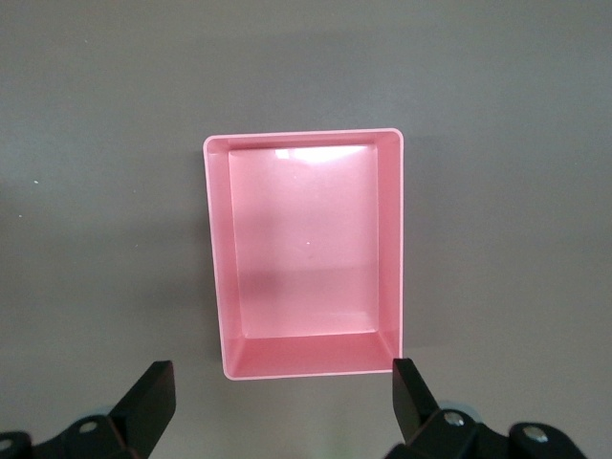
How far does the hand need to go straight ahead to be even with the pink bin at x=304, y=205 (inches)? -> 15.7
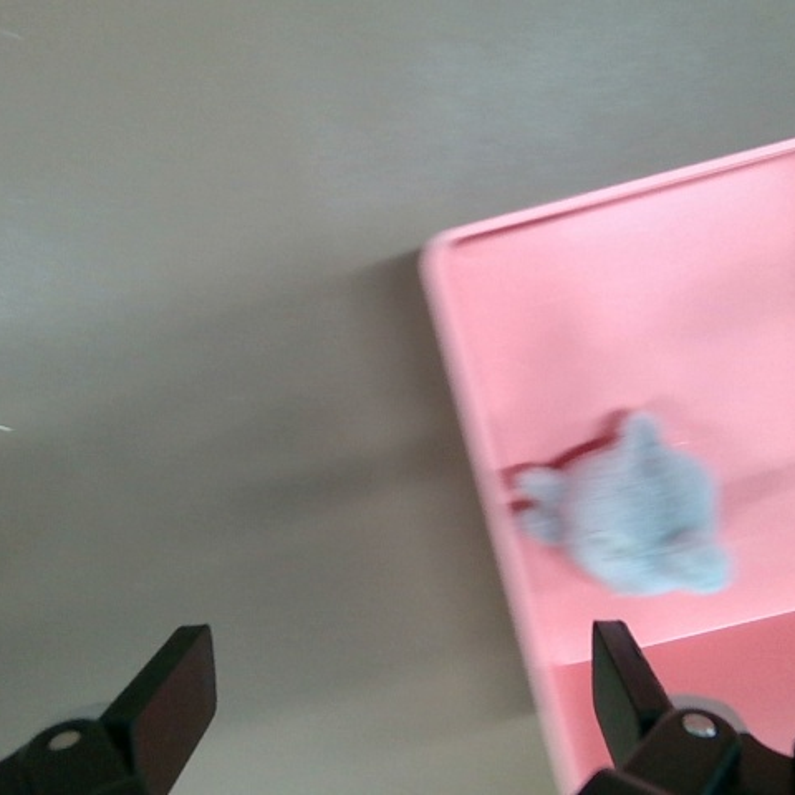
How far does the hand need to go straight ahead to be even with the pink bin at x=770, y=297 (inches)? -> 8.4
